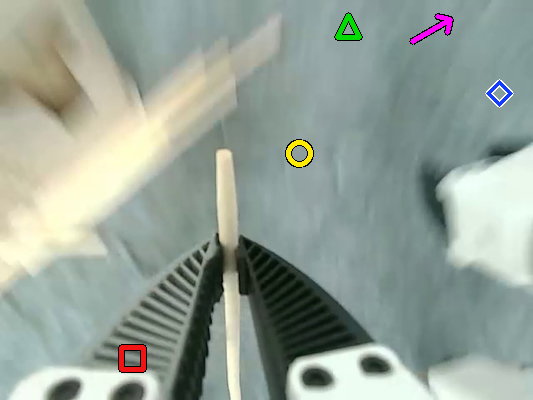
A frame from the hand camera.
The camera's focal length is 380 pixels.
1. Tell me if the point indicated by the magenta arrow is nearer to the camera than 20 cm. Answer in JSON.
{"estimate": false}
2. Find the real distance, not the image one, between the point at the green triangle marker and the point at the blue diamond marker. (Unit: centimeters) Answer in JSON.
{"estimate_cm": 11.9}
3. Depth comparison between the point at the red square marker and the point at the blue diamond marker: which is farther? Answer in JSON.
{"estimate": "point at the blue diamond marker"}
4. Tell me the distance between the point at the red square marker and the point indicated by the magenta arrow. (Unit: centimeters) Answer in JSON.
{"estimate_cm": 28.9}
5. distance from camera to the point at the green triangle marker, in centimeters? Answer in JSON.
{"estimate_cm": 25.6}
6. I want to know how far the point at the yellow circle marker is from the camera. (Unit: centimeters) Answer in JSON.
{"estimate_cm": 25.7}
